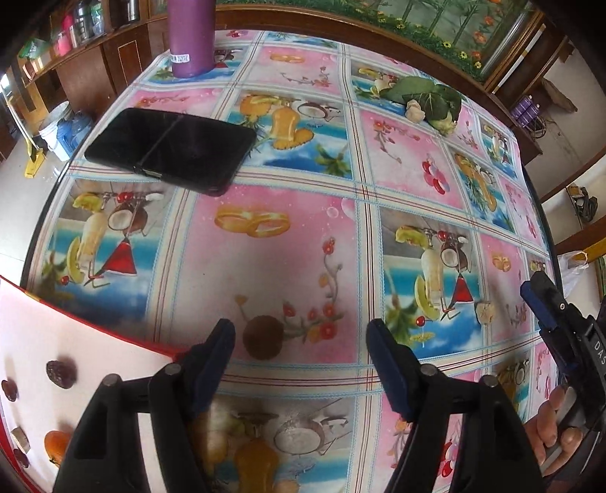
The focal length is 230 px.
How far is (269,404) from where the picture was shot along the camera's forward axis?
4.96 inches

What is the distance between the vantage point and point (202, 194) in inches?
6.37

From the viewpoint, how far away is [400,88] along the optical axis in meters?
0.244

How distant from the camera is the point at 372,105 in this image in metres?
0.248

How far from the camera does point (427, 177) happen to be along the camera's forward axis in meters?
0.218

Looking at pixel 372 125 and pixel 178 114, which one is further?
pixel 372 125

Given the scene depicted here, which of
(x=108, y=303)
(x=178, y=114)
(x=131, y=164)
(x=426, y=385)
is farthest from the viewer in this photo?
(x=178, y=114)

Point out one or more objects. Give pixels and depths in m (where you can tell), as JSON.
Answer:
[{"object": "round brown fruit", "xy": [263, 337], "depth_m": 0.140}, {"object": "pale chunk", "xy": [414, 113], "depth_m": 0.243}, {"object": "orange fruit", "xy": [56, 446]}, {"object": "black tablet case", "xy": [171, 148], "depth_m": 0.157}, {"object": "purple bottle", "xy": [188, 38]}]

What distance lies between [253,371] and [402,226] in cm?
16.3

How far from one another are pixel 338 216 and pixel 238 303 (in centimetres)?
9.9

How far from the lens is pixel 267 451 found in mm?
114

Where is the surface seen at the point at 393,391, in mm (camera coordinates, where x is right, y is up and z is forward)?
(35, -49, 72)

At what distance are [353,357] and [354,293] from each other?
45 millimetres

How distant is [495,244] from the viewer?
8.49 inches

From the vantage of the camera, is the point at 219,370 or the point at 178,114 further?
the point at 178,114

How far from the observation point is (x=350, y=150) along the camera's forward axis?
0.205 metres

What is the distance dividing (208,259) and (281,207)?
0.065 meters

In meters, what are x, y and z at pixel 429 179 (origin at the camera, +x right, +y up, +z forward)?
(0.144, 0.091, 0.218)
